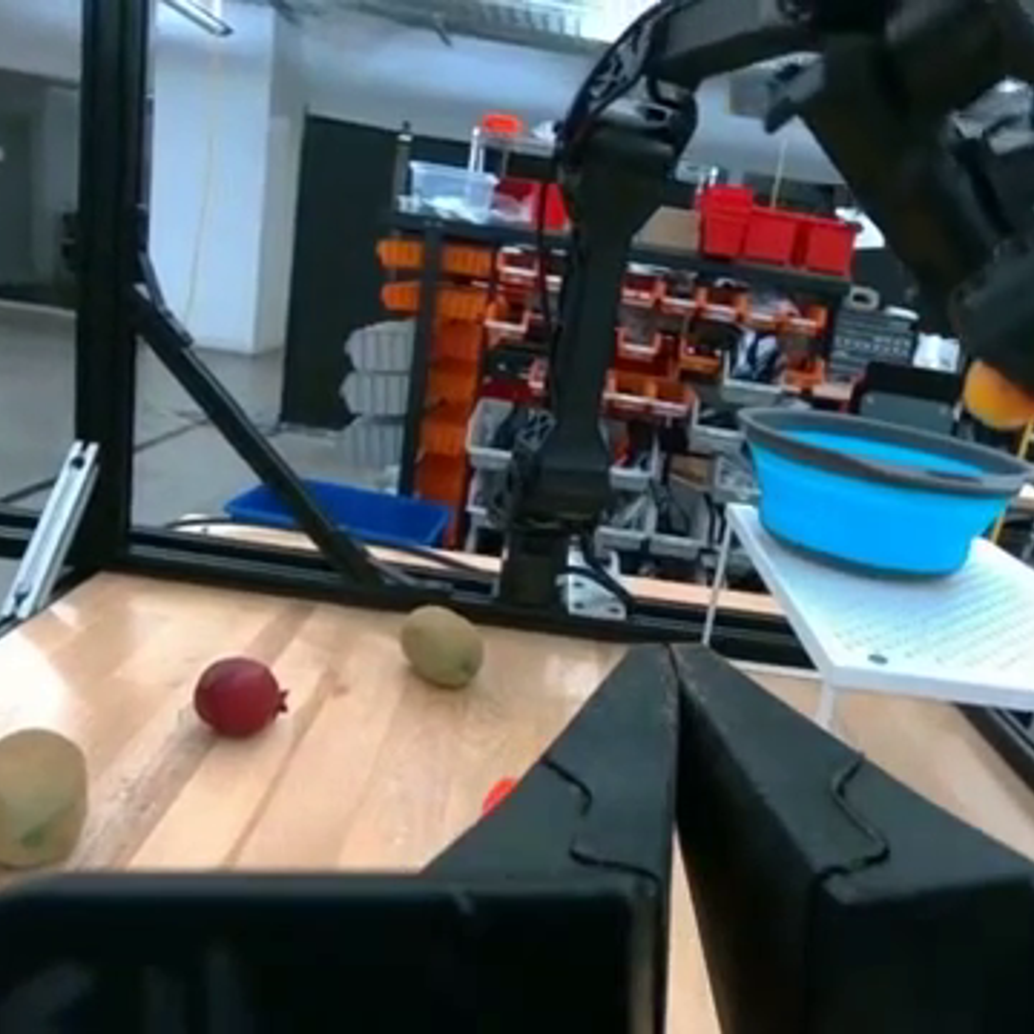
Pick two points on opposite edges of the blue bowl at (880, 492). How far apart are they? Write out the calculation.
Actual span ≈ 15.2 cm
Edge pixels: (753, 472), (996, 520)
Span in the image = sqrt((996 - 753)^2 + (520 - 472)^2) = 248 px
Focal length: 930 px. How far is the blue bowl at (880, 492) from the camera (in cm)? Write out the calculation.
Depth = focal length * actual span / span in the image = 930 * 15.2 / 248 = 57.0 cm
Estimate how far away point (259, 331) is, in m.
5.13
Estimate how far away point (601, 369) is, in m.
0.73
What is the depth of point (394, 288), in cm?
271.2
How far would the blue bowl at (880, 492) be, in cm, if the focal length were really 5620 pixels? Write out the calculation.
Depth = focal length * actual span / span in the image = 5620 * 15.2 / 248 = 344.5 cm
